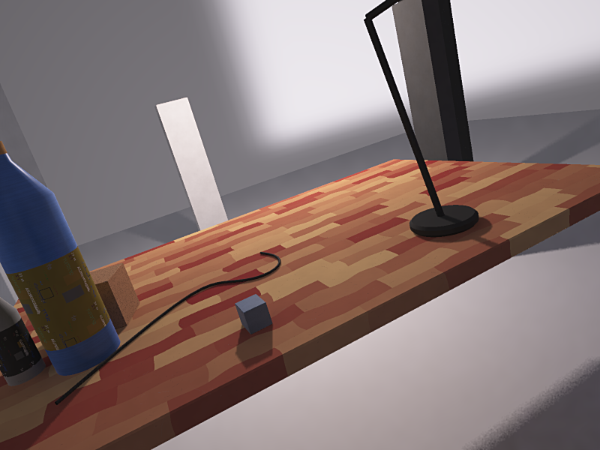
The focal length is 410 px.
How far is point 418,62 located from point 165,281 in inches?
53.11

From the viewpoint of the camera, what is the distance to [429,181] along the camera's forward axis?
686 mm

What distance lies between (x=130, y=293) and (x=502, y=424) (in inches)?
36.19

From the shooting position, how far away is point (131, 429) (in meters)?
0.42

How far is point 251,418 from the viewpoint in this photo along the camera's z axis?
1268mm

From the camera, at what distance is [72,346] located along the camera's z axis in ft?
1.79

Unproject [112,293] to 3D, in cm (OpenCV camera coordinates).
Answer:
(-29.2, 10.7, 64.4)

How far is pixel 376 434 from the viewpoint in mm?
1085

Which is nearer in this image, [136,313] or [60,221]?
[60,221]

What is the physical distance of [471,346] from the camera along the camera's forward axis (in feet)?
4.30

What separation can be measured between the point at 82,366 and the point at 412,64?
5.236 ft

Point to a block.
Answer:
[253, 313]

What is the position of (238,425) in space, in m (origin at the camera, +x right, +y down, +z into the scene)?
(-0.187, 0.606, 1.253)

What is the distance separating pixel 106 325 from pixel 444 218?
0.54 meters

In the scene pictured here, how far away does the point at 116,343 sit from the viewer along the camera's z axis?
596 millimetres

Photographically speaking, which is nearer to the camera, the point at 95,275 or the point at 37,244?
the point at 37,244

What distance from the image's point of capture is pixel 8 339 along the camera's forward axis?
0.56m

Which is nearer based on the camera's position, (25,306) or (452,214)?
(25,306)
